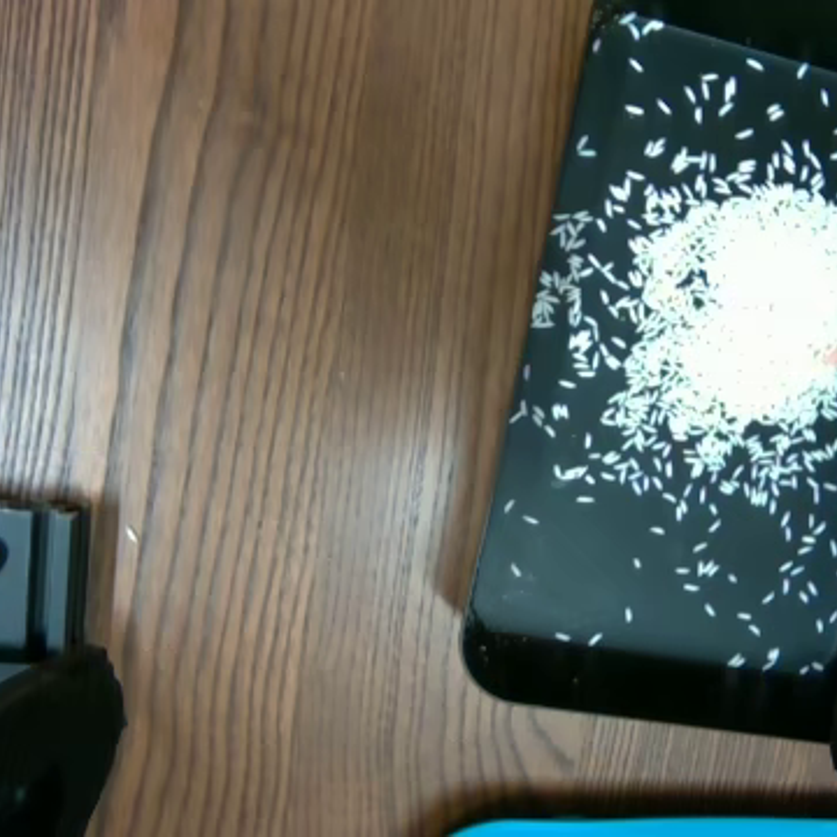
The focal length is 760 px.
Along the direction of approach, how far does the black tray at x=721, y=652 lie ahead of the tips? Give it in mm.
Answer: 177 mm
If the gripper were to line up with the black tray, would it shift left or right?
Answer: right
